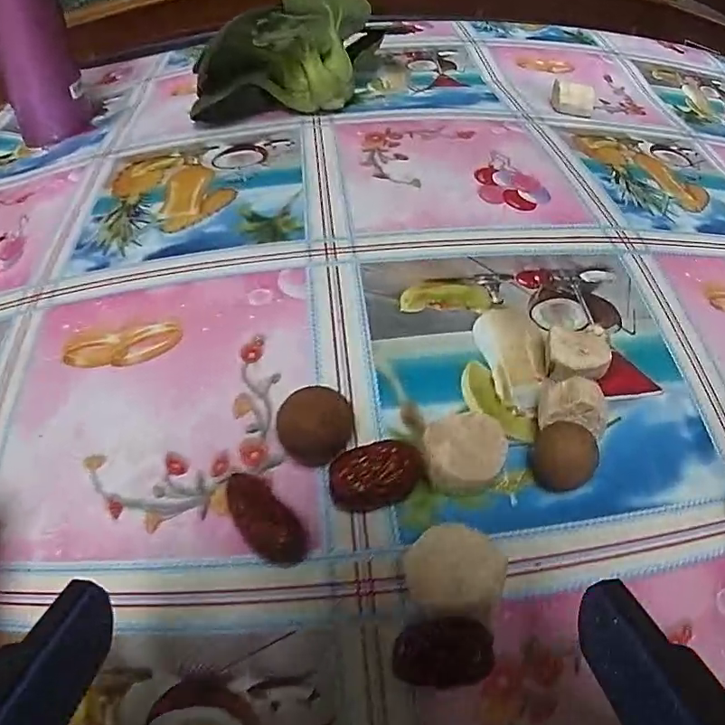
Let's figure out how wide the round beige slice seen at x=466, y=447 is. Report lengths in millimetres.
25 mm
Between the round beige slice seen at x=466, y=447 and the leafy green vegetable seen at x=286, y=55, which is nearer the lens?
The round beige slice
